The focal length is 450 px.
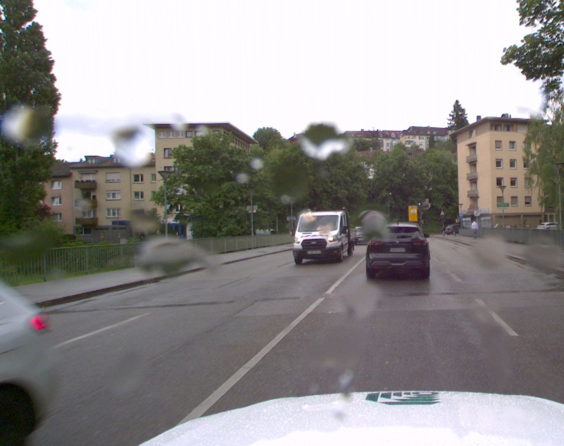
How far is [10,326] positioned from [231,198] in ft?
210

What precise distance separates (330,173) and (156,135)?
87.0 feet

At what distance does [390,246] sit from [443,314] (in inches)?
176

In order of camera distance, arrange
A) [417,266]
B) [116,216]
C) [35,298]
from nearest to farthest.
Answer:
[35,298], [417,266], [116,216]

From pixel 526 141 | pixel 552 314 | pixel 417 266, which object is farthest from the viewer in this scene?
pixel 526 141

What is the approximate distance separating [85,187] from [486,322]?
81.4 meters

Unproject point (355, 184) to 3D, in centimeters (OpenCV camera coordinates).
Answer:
(1179, -593, 6881)

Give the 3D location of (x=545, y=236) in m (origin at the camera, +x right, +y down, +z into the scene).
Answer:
(14.26, 0.76, 21.63)

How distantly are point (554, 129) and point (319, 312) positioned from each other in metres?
52.5

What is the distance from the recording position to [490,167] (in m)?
62.5

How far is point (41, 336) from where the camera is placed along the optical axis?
138 inches

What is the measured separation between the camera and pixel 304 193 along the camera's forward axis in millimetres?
66382

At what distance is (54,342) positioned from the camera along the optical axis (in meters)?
3.58

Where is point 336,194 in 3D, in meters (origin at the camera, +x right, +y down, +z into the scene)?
(8.56, -4.25, 67.40)

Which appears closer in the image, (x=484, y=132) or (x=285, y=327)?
(x=285, y=327)

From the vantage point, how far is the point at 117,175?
81056 mm

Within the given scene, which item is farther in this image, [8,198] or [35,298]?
[8,198]

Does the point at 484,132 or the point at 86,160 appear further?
the point at 86,160

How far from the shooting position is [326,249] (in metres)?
18.5

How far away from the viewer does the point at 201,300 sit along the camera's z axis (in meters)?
10.7

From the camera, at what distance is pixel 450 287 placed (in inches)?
396

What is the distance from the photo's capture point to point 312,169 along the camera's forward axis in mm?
67512

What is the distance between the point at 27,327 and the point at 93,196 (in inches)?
3530
